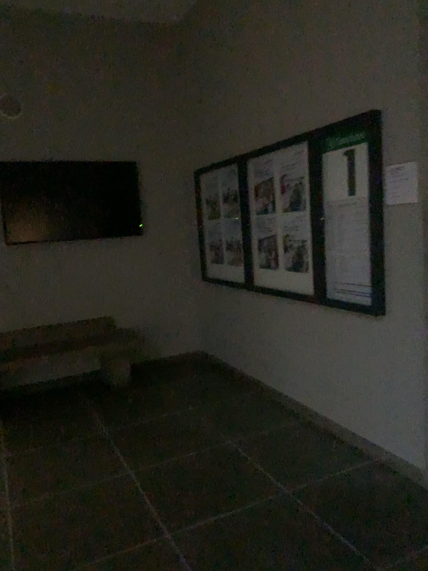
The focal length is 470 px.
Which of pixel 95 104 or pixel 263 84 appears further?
pixel 95 104

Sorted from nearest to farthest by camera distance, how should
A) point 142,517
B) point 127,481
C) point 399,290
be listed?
point 142,517
point 399,290
point 127,481

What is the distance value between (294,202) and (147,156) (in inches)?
80.9

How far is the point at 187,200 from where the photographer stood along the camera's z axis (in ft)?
16.2

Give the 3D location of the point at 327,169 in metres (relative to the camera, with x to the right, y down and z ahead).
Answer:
(0.72, -0.69, 2.97)

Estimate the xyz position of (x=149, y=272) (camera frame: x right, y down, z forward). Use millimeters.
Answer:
(-663, -74, 4930)

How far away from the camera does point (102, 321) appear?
4.72 m

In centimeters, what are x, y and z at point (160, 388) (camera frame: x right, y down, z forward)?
(-48, 99, 430)

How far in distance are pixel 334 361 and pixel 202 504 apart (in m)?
1.26

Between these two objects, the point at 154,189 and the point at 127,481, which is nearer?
the point at 127,481

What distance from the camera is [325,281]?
3.12m

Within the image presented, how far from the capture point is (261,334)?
4012mm

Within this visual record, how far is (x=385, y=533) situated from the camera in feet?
7.12

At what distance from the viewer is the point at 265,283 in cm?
385

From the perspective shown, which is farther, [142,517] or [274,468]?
[274,468]

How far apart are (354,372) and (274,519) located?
1.05m

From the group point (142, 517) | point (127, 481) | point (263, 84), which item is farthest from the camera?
point (263, 84)

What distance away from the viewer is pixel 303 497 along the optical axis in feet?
8.16

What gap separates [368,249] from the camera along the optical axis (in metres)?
2.72

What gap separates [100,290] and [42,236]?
76 cm

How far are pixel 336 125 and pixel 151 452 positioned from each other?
236cm

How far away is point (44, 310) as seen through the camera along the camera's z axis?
452cm

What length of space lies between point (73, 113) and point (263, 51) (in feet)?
6.39
